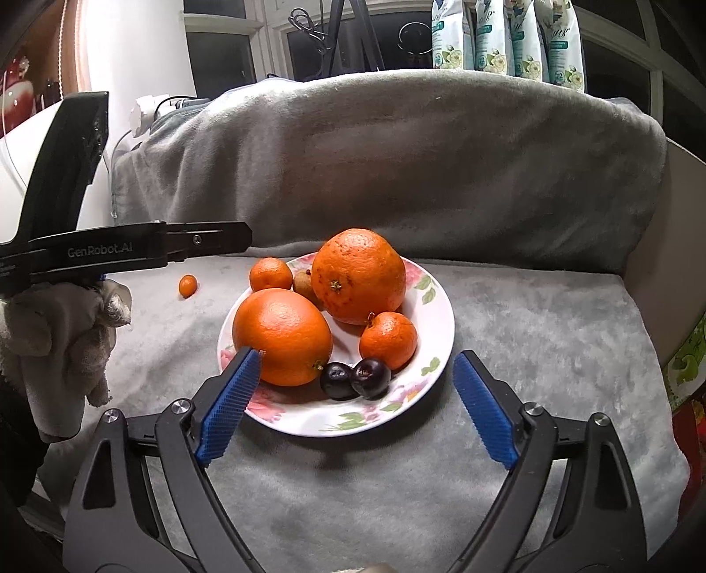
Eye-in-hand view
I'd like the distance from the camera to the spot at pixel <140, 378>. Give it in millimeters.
197 millimeters from the camera.

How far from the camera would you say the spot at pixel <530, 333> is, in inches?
7.3 inches.

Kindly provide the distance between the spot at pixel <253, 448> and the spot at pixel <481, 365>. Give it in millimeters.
152 millimeters or so.

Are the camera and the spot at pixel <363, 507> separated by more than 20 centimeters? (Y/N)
N

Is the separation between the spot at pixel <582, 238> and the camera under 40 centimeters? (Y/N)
Y

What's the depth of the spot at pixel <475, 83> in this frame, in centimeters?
Roughly 16.6 centimeters.

